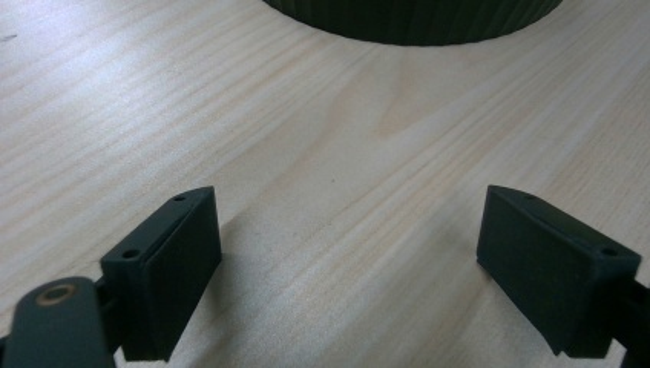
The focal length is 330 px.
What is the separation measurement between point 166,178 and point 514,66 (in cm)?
15.0

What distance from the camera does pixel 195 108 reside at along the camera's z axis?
131 mm

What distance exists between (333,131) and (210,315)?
7.5 cm

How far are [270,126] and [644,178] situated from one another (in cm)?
13.7

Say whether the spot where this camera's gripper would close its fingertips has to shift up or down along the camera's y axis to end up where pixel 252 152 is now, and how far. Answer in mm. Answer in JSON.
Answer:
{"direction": "up", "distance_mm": 19}

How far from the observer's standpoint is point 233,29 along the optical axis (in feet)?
0.50

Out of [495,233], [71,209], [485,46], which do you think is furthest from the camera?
[485,46]

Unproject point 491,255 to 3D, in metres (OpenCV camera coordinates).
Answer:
(0.046, 0.020, 0.092)

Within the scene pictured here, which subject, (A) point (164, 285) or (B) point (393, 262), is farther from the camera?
(B) point (393, 262)

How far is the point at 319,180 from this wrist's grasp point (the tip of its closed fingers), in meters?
0.01

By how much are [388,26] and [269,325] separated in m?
0.13

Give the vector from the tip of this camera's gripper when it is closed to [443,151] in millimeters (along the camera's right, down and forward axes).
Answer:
(34, -20, 9)

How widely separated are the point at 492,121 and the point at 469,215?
0.04 meters

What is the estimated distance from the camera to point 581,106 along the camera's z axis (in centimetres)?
13.4

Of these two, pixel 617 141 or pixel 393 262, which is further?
pixel 617 141

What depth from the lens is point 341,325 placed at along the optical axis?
94 millimetres

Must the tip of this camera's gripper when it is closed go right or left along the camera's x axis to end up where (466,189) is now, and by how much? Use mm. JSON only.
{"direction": "right", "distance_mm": 40}

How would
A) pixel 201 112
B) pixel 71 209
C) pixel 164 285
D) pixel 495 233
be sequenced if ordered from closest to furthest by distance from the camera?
1. pixel 164 285
2. pixel 495 233
3. pixel 71 209
4. pixel 201 112

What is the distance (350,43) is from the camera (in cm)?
15.0

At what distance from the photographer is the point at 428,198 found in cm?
11.3

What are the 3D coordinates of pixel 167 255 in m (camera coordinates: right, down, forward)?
(-0.031, 0.014, 0.065)

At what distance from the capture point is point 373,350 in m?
0.09

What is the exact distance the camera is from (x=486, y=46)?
151mm

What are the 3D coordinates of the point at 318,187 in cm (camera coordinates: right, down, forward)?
(-0.2, 0.1, 11.5)

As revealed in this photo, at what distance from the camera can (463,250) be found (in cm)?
10.5

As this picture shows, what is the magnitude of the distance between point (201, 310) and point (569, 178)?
0.429ft

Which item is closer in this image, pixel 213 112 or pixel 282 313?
pixel 282 313
